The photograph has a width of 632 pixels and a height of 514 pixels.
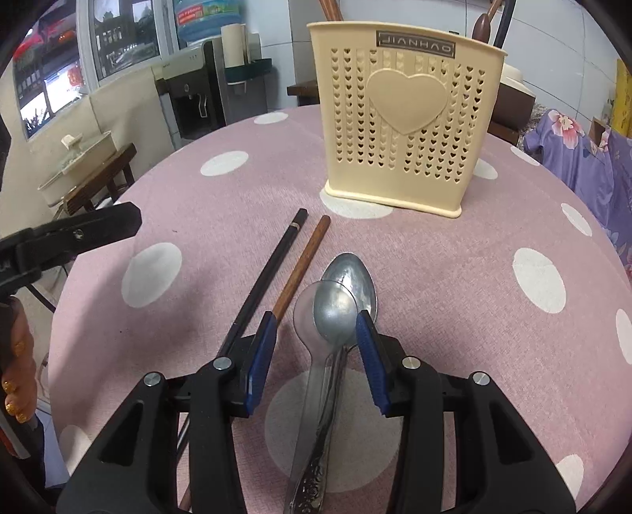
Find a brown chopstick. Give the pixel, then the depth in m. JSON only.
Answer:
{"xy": [304, 261], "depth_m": 0.167}

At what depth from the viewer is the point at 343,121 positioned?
6.53 inches

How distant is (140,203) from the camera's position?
0.254 metres

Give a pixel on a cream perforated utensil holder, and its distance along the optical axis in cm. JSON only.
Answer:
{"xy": [407, 119], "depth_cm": 14.7}

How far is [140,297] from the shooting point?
0.517 feet

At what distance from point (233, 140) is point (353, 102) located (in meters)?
0.271

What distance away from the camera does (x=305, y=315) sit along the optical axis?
0.454 feet

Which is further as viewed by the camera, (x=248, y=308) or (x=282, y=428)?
(x=248, y=308)

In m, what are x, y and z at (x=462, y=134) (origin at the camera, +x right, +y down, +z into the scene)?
(0.108, -0.089, 0.139)

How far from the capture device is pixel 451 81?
112 millimetres

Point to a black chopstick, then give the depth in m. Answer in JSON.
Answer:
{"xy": [273, 261], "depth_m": 0.169}

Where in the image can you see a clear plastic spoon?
[306,328]

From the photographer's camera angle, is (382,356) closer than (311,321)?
Yes

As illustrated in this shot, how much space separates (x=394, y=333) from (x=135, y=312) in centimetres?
18.7

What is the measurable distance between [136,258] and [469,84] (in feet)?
1.015

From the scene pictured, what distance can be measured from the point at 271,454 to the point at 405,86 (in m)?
0.231

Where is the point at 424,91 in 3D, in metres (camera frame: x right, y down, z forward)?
(0.073, -0.111, 0.125)

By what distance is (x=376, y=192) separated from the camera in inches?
8.19

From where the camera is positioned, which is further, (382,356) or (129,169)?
(129,169)

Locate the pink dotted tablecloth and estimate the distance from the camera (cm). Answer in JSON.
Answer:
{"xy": [454, 257], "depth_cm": 16.5}

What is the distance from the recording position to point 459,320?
13.1 centimetres

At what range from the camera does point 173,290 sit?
0.529 ft
